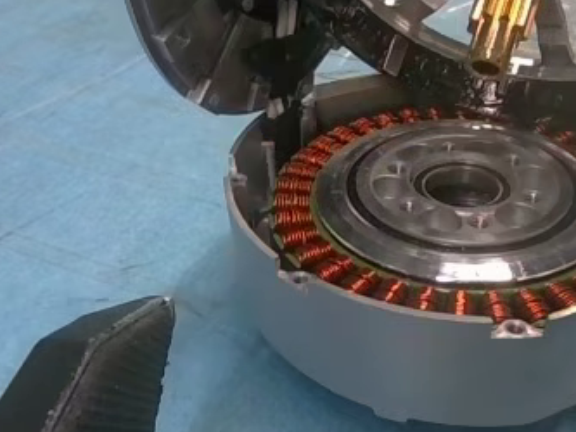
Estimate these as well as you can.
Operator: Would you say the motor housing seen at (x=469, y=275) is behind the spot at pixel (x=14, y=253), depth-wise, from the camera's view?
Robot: no
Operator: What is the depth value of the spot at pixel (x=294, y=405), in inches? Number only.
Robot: 5.0
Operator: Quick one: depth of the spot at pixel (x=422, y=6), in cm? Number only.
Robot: 14.0
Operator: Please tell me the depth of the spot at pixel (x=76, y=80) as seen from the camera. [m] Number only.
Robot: 0.253
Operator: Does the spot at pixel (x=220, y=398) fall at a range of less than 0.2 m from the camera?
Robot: yes
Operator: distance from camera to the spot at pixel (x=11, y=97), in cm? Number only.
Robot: 24.5
